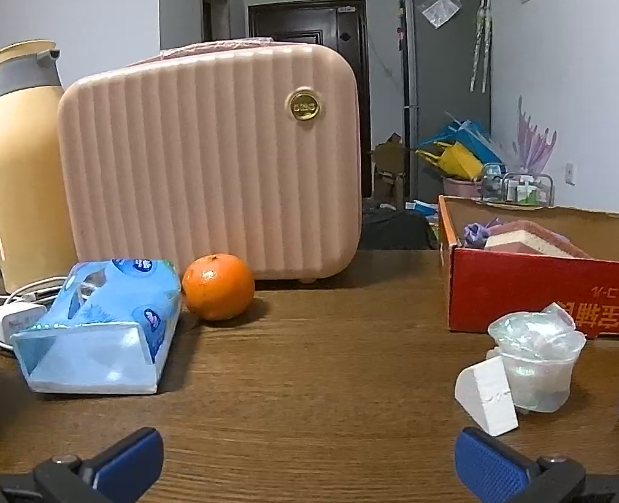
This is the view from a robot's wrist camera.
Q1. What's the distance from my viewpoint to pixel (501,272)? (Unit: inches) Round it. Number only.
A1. 13

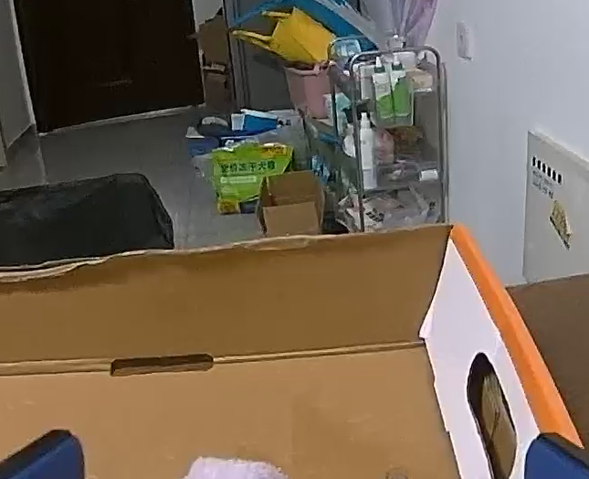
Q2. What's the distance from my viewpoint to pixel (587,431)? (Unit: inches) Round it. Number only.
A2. 11

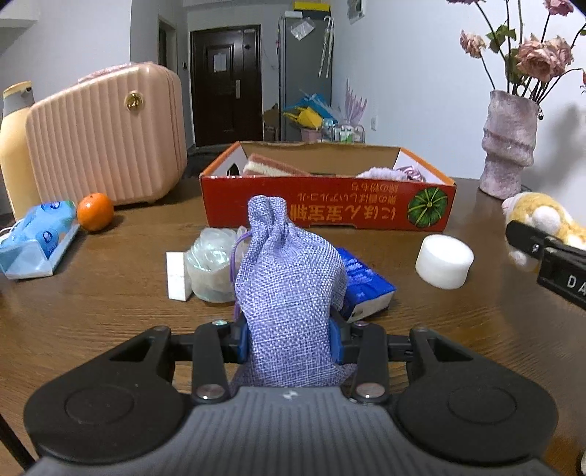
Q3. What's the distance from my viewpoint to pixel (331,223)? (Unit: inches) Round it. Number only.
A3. 13

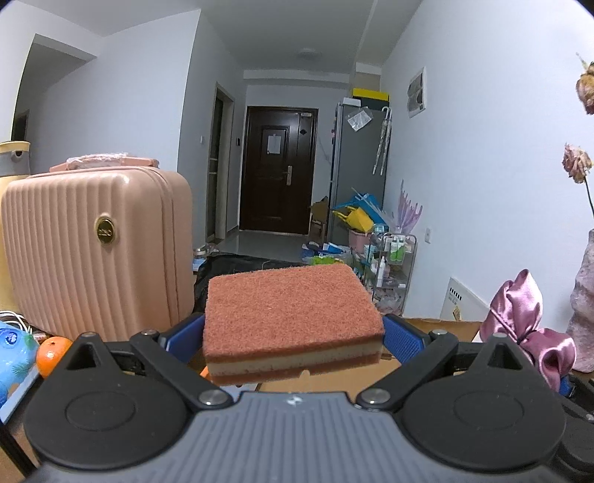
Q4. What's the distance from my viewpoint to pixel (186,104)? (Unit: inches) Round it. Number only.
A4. 88

